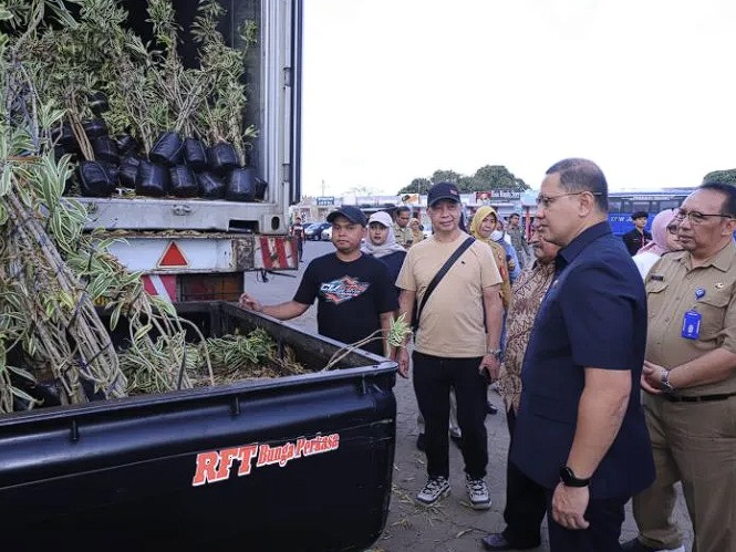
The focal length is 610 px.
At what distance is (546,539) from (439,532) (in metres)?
0.57

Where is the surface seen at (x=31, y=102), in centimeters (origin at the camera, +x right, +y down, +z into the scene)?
(-150, -77, 271)

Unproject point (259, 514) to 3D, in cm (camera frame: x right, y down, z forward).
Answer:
(-32, 70, 179)

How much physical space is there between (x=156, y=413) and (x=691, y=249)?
7.59 ft

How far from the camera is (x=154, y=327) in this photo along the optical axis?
239cm

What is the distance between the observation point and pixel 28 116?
253cm

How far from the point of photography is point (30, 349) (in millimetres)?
1935

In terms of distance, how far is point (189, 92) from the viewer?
14.1 feet

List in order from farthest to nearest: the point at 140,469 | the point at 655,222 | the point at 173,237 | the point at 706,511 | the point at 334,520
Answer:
the point at 655,222, the point at 173,237, the point at 706,511, the point at 334,520, the point at 140,469

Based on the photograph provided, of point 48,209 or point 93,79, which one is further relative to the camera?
point 93,79

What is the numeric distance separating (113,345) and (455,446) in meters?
3.08

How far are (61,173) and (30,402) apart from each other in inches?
31.0

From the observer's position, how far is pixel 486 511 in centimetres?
360

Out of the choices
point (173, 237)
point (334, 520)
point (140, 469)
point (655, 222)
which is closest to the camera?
point (140, 469)

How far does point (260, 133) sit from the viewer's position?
4.07 m

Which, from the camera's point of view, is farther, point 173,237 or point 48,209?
point 173,237

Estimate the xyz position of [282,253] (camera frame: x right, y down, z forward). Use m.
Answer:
(-0.54, -0.14, 3.87)

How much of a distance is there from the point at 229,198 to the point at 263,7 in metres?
1.21

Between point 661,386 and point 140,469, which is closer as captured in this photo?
point 140,469

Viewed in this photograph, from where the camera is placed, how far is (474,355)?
355 cm

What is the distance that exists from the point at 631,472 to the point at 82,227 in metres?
2.09

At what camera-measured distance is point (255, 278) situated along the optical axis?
16402mm

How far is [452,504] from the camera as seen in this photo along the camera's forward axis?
366 centimetres
